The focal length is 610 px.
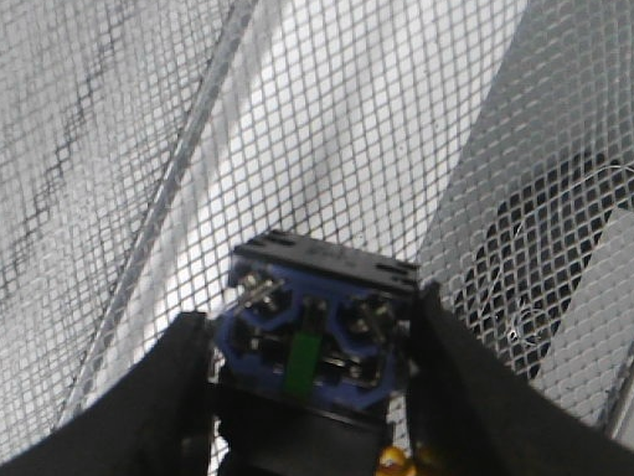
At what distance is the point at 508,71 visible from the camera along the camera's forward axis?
0.235m

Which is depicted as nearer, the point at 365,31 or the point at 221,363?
the point at 221,363

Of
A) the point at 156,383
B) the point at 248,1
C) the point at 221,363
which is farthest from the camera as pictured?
the point at 248,1

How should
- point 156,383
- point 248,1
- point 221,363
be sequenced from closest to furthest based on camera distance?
point 156,383
point 221,363
point 248,1

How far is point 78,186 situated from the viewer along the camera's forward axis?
0.782 feet

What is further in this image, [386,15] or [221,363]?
[386,15]

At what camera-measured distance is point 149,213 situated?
0.241m

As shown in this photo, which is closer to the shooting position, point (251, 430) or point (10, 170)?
point (251, 430)

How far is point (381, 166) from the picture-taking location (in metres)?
0.239

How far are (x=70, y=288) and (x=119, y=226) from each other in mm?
32

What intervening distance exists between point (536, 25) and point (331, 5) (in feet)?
0.260

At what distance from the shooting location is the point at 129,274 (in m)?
0.246

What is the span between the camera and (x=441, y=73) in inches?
9.27

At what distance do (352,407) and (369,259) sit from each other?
0.099 feet

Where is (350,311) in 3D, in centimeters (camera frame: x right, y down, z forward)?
(0.6, 1.3, 10.6)

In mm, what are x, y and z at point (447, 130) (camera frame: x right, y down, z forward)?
(51, -42, 237)

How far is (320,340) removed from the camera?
0.104 metres

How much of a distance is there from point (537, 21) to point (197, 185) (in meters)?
0.146

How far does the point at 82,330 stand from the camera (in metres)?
0.249

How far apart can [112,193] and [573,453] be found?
207 millimetres

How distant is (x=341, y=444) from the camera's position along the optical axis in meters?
0.104

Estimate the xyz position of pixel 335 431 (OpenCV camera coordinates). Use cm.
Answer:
(0.3, 3.3, 10.4)

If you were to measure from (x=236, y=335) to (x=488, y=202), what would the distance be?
16.1 cm
